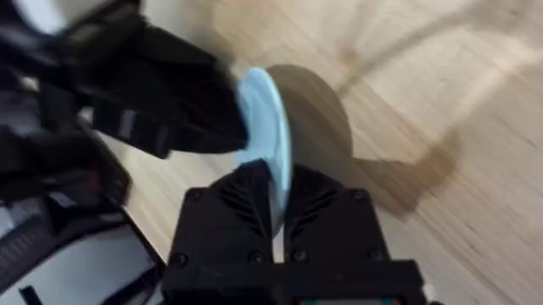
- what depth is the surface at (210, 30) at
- 24.4 cm.
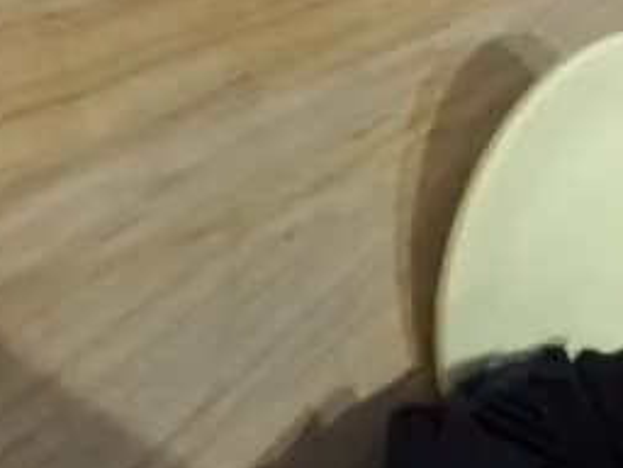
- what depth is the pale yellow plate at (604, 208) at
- 19.4 cm.
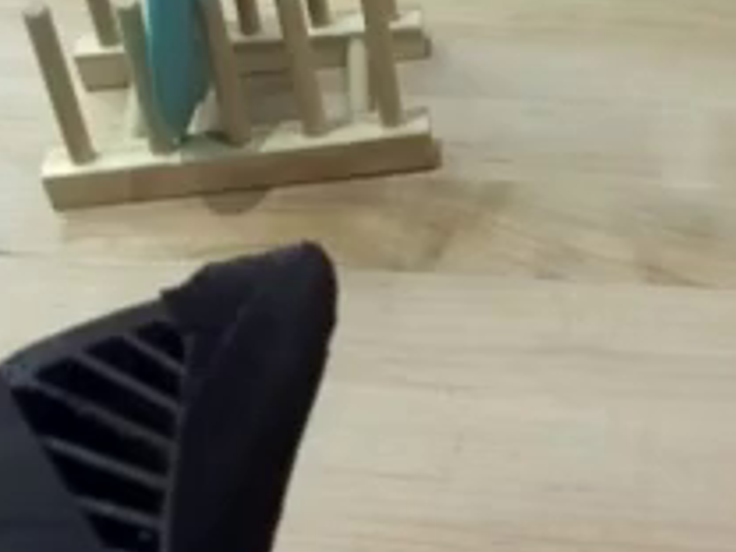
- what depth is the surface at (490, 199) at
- 43.3 cm.
